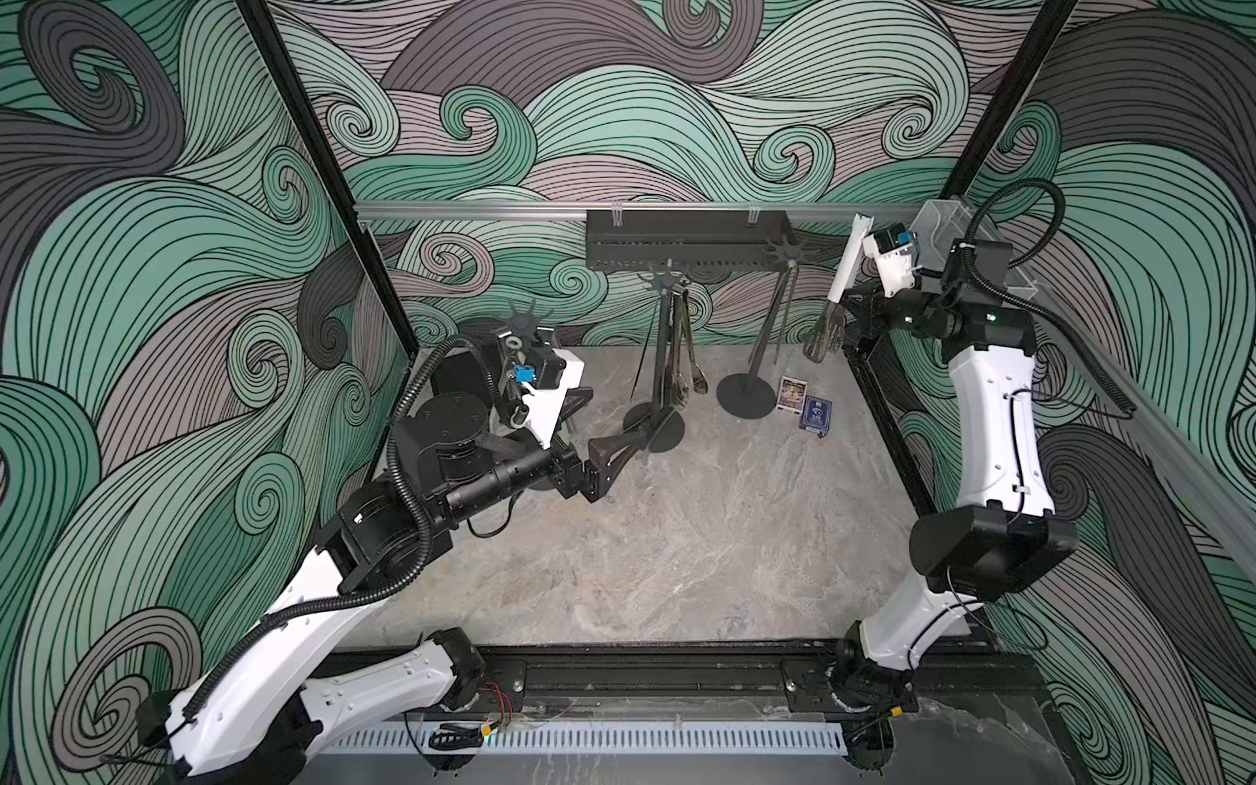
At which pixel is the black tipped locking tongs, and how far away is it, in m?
(680, 300), 0.753 m
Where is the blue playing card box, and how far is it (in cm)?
(816, 415), 107.7 cm
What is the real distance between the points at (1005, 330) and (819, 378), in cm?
66.6
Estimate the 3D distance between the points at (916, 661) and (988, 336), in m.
0.422
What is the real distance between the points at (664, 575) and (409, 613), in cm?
45.2
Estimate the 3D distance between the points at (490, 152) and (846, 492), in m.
0.975
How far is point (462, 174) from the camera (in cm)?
94.4
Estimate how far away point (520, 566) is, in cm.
87.9
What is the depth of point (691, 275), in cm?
112.9
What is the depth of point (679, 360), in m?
0.828
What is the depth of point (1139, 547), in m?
0.625
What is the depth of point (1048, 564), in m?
0.448
